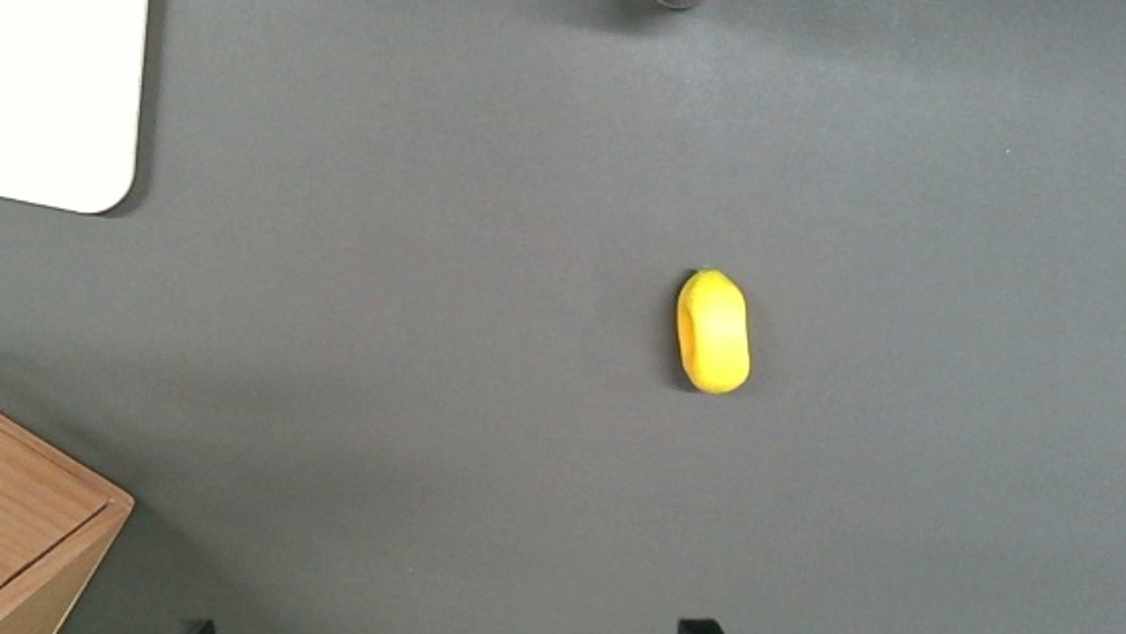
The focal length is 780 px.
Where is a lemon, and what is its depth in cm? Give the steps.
Pixel: (713, 333)
Endpoints: (708, 269), (716, 393)
Size in the image = √((716 - 708)² + (393 - 269)²) = 124 px
True size ≈ 8.4 cm
Distance = focal length × true size / size in the image = 780 × 8.4 / 124 = 52.8 cm
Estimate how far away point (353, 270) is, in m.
0.557
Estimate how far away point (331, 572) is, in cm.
61.6
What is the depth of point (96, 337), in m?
0.572
